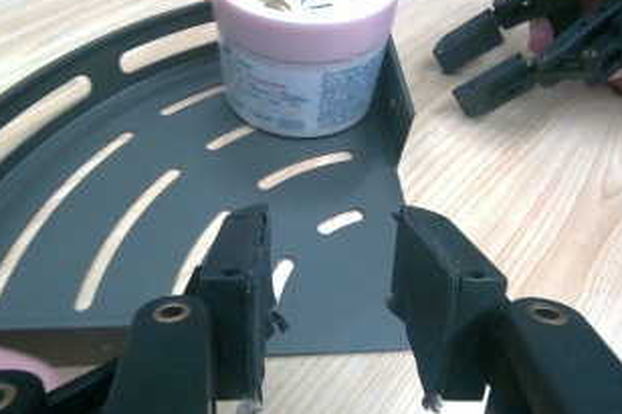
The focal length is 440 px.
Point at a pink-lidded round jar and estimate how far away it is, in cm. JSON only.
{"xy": [303, 33], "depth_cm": 19.5}
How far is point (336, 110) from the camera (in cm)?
23.4
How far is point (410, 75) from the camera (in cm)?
29.1
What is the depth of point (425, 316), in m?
0.087
